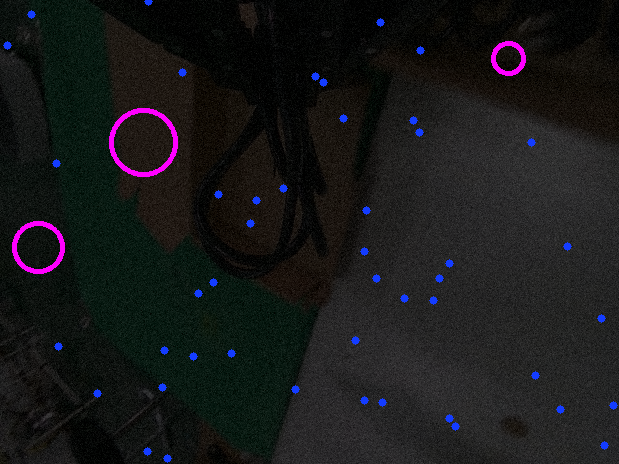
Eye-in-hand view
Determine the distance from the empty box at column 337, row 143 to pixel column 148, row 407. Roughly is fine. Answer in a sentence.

The real-world distance between the empty box at column 337, row 143 and pixel column 148, row 407 is approximately 2466 mm.

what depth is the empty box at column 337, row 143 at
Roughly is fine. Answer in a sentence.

In camera coordinates, the empty box at column 337, row 143 has a depth of 356 mm.

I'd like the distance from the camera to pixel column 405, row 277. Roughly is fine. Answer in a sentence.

Relative to the camera, pixel column 405, row 277 sits at a depth of 408 mm.

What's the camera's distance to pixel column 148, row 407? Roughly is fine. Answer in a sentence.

Measured from the camera, pixel column 148, row 407 is 2288 mm away.

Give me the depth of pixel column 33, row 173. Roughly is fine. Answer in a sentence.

In camera coordinates, pixel column 33, row 173 has a depth of 2832 mm.

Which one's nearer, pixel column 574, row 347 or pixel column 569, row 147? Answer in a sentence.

Pixel column 574, row 347 and pixel column 569, row 147 differ in depth, and the closer of them is pixel column 569, row 147.

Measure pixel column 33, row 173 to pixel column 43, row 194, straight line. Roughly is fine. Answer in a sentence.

The direct distance between pixel column 33, row 173 and pixel column 43, row 194 works out to 169 mm.

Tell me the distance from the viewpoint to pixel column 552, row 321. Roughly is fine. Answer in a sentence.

From the lens, pixel column 552, row 321 is about 342 mm away.

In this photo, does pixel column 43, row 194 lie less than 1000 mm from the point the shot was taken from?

No

